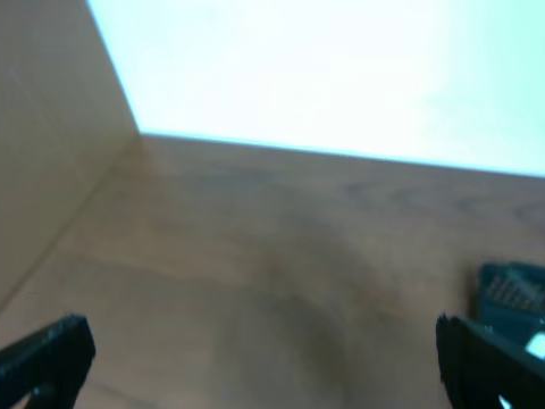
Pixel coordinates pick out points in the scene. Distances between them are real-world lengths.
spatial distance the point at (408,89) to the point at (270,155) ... 29.8 cm
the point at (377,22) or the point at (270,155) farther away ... the point at (270,155)
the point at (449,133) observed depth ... 69.2 cm
